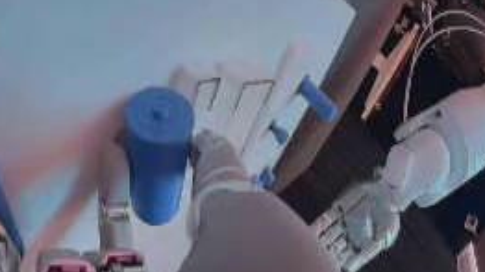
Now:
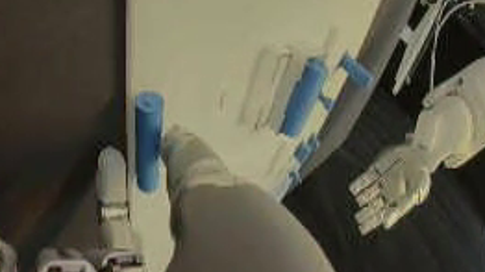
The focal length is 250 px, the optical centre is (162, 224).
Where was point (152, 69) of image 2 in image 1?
out of view
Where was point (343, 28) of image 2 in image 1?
[304, 48]
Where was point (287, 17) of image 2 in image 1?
[218, 27]
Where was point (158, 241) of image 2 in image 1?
out of view
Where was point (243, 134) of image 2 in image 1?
hidden
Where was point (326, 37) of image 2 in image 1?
[281, 58]
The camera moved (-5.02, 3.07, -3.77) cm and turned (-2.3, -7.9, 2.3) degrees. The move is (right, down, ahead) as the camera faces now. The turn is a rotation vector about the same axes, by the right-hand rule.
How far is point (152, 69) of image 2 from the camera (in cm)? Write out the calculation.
Match in image 1: out of view, so can't triangulate
Depth by eye ≈ 11.7 cm
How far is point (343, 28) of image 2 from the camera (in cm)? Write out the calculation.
Match in image 1: (304, 48)
Lens distortion: too large to triangulate
Depth by eye ≈ 20.2 cm
